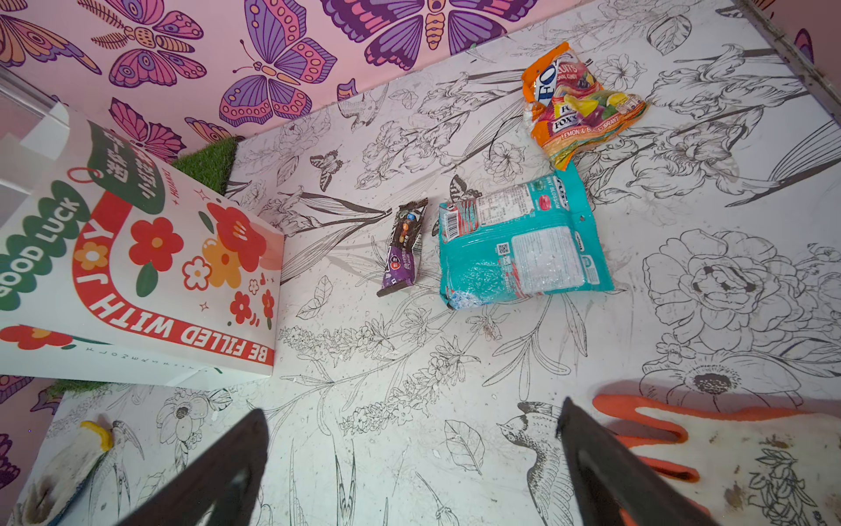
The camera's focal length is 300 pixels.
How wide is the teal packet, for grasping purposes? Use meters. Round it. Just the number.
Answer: 0.12
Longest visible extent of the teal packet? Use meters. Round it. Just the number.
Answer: 0.16
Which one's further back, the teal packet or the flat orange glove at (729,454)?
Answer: teal packet
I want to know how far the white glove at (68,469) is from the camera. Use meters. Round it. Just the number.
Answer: 0.44
